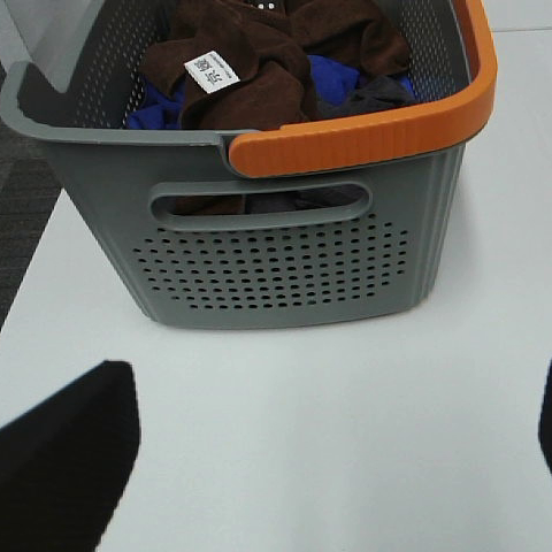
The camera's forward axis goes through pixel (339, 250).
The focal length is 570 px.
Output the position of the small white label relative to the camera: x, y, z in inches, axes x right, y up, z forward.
(-3.6, 5.1, 16.3)

